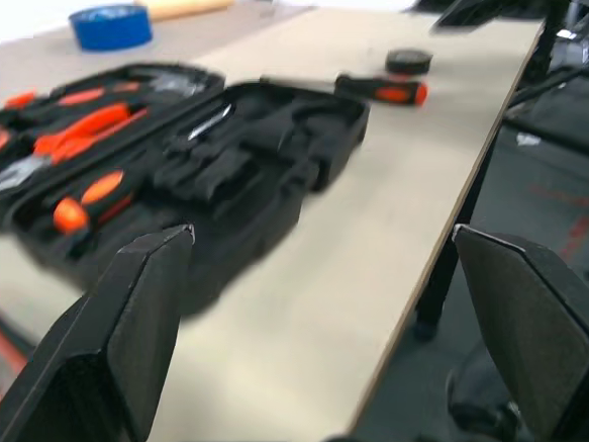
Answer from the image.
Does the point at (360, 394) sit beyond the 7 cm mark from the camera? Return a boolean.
True
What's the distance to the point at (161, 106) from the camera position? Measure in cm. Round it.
32 cm.
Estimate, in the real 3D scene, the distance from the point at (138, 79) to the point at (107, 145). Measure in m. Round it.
0.17 m.
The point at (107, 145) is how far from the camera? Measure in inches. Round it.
11 in.
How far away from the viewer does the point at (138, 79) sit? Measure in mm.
411 mm.
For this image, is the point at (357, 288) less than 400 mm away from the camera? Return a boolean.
True
